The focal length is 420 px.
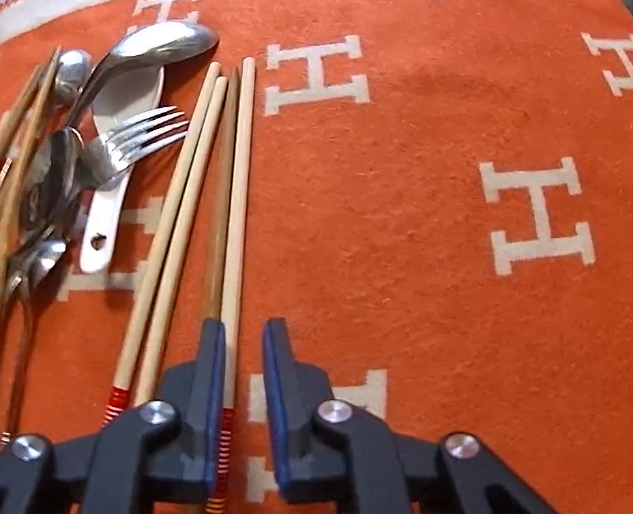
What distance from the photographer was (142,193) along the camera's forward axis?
6.42 inches

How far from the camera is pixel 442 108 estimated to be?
16.1cm

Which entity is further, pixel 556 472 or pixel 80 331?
pixel 80 331

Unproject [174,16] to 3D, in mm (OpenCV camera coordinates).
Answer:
(-77, -138, 200)

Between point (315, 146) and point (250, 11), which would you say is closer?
point (315, 146)

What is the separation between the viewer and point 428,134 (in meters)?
0.16

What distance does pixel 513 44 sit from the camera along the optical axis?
6.68 inches

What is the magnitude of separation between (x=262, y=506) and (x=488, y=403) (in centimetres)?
8.0

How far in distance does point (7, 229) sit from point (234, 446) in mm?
136

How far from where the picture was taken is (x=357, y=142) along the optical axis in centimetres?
16.0

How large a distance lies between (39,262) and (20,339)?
0.04m

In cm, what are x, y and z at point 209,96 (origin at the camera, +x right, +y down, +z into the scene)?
(-4.6, -7.2, 17.2)

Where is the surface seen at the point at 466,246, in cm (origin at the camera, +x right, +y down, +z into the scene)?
(5.4, -0.3, 14.3)

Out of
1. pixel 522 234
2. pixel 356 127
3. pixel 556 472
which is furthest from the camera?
pixel 356 127

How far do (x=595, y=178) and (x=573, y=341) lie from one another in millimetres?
68

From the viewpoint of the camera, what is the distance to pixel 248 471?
12.5 cm

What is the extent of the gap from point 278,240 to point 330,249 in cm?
1.9

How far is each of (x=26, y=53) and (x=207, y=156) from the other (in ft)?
0.62

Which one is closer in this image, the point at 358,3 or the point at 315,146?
the point at 315,146

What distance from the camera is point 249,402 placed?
133 mm

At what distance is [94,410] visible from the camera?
135 mm

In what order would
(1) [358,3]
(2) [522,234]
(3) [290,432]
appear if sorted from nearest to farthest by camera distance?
1. (3) [290,432]
2. (2) [522,234]
3. (1) [358,3]

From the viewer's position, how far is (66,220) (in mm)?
153
